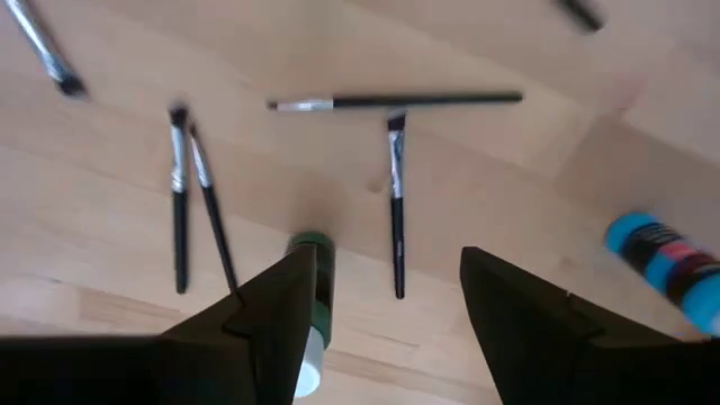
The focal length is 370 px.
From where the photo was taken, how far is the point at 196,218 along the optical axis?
0.24 metres

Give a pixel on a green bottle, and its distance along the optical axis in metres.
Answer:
[324, 277], 0.210 metres

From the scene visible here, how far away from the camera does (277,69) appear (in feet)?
0.65

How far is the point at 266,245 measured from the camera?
24.9 centimetres

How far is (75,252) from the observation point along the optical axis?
0.813ft

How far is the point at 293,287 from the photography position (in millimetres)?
79

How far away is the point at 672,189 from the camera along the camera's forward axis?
236 millimetres

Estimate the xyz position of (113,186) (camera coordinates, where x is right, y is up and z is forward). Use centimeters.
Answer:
(-15.3, 0.9, 22.6)

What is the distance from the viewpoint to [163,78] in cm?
19.8

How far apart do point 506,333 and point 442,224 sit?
0.17 m

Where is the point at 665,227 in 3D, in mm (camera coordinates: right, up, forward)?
(192, -18, 227)

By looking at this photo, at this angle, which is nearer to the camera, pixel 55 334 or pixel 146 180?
pixel 146 180

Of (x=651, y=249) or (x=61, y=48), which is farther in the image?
(x=651, y=249)

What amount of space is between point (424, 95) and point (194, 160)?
0.463 ft

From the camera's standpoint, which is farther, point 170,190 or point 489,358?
point 170,190

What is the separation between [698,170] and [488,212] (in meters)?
0.13

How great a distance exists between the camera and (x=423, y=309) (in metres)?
0.28

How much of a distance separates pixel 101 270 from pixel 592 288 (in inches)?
14.06
